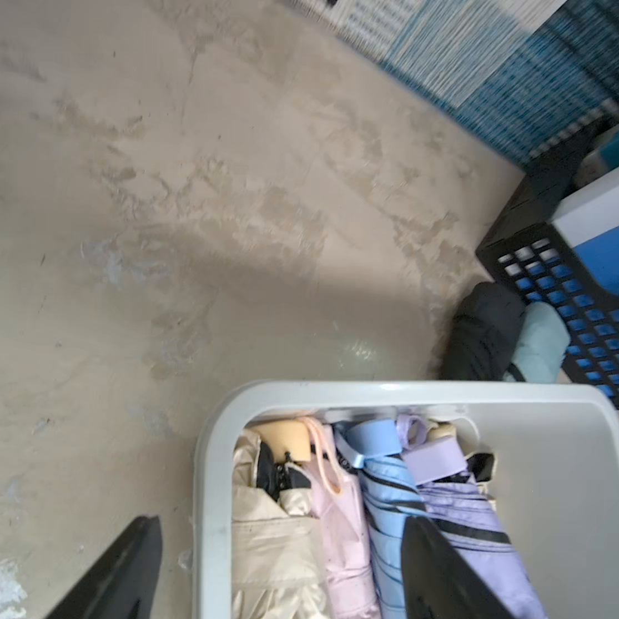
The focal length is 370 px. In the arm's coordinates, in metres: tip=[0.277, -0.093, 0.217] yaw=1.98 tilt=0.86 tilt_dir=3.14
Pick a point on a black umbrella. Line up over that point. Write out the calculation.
Black umbrella: at (484, 333)
Going straight down, the gripper lands at: (223, 504)
Offset right in the image ≈ 0.293 m
Offset up in the image ≈ 0.120 m
Image right, in the arm's axes = (cos(yaw), sin(yaw)) = (cos(1.98), sin(1.98)) = (-0.398, 0.917)
Image up, in the arm's axes = (-sin(yaw), cos(yaw)) = (-0.917, -0.398)
Move = offset right · image right + offset up · image up = 0.293 · (-0.398, 0.917) + 0.120 · (-0.917, -0.398) = (-0.227, 0.221) m
New position = tip + move = (0.277, -0.093) + (-0.227, 0.221) = (0.050, 0.128) m
Distance to move = √((-0.227)² + 0.221²) = 0.317 m
Lined up already (within 0.02 m)? 0.317 ≥ 0.02, so no
